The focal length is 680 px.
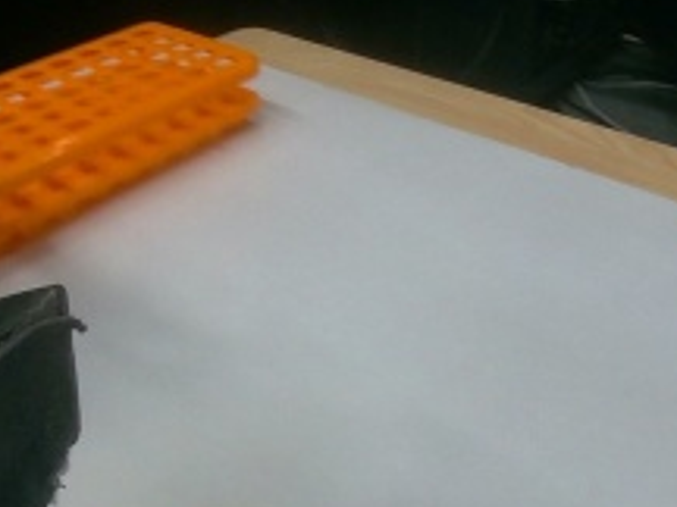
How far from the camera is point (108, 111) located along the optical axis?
40.4 centimetres

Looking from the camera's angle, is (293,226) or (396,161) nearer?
(293,226)

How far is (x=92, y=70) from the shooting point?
0.448 metres

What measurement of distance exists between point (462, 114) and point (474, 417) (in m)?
0.308

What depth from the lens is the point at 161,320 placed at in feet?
1.065

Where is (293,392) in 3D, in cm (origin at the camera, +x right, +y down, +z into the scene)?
(-1.9, 5.9, 28.5)

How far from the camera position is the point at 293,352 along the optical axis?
0.998 feet

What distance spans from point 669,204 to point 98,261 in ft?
1.029

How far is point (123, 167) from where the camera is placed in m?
0.405

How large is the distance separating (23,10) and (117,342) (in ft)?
3.317

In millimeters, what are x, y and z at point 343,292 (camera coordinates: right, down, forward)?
(2, 19, 335)

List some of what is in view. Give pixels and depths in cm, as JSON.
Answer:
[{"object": "orange rack", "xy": [61, 120], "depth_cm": 39.2}]

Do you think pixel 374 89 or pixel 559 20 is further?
pixel 559 20

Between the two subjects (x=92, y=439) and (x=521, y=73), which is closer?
(x=92, y=439)

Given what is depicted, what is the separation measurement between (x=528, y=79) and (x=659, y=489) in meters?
1.554

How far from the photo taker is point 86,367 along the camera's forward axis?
0.991ft

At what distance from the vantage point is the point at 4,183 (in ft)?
1.139

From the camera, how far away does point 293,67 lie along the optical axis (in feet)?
2.005
